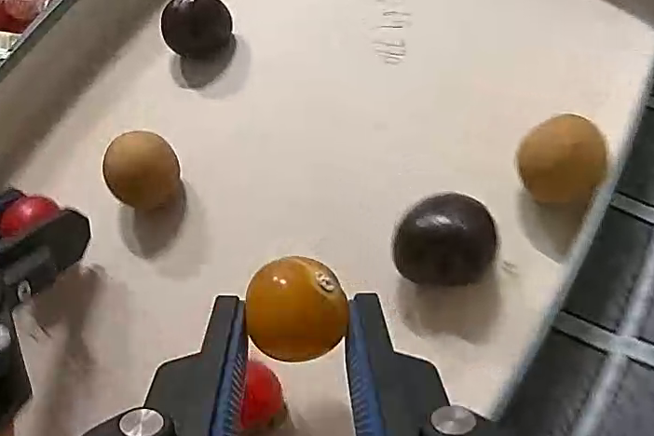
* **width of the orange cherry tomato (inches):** 0.8
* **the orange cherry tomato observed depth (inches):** 4.3
